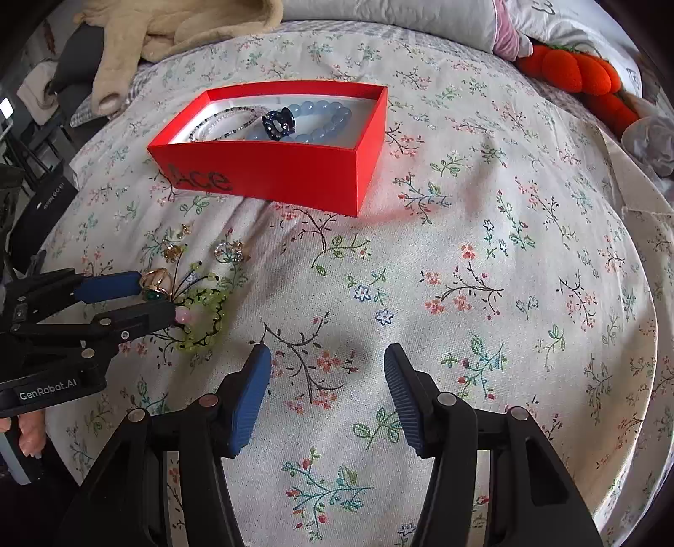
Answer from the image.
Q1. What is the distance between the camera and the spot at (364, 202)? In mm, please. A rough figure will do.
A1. 176 mm

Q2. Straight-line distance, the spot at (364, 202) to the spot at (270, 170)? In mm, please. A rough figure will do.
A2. 69 mm

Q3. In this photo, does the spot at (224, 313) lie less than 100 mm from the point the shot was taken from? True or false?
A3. False

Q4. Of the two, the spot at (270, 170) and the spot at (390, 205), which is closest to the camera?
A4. The spot at (270, 170)

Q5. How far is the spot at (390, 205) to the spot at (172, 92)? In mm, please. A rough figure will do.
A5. 503 mm

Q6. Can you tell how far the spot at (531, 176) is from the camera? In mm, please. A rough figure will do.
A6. 182 mm

